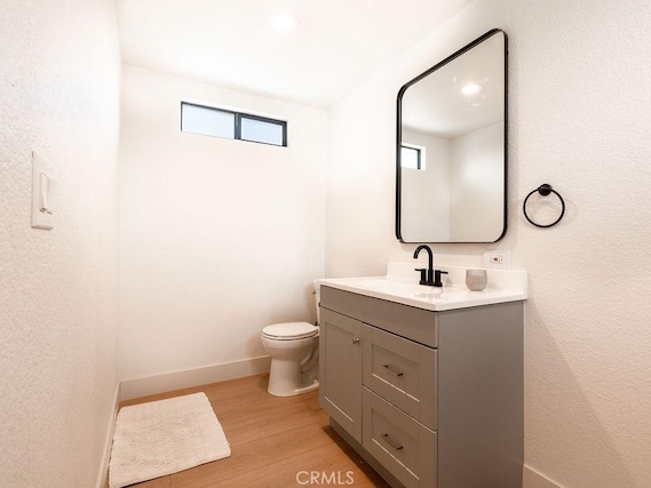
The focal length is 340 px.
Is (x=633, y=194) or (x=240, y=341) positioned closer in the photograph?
(x=633, y=194)

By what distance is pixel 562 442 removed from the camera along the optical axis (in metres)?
1.44

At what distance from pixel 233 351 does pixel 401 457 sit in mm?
1826

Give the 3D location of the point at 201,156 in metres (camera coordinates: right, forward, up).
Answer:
(-1.01, 2.82, 0.72)

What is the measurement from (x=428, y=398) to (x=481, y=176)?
116cm

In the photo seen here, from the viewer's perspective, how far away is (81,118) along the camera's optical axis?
1.14 meters

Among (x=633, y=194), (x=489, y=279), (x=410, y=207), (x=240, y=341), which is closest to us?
(x=633, y=194)

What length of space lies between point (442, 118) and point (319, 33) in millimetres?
958

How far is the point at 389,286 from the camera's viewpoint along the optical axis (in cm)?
197

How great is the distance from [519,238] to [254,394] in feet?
6.96

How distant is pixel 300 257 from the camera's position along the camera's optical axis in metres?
3.23

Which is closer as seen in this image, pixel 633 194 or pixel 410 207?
pixel 633 194

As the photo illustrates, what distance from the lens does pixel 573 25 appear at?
1.42 m

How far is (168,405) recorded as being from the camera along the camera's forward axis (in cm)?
242

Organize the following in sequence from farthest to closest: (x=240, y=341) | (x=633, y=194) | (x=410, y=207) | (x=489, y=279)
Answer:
(x=240, y=341) → (x=410, y=207) → (x=489, y=279) → (x=633, y=194)

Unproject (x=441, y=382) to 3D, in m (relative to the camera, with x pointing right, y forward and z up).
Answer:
(0.45, 1.31, -0.54)

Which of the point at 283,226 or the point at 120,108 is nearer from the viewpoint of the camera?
the point at 120,108

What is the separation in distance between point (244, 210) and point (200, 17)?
4.62 feet

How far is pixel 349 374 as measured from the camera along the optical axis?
184 centimetres

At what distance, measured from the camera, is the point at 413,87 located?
224cm

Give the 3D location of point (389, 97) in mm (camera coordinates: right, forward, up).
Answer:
(473, 2496, 1076)

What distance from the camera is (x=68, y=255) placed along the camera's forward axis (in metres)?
0.95

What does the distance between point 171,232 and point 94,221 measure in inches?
51.9
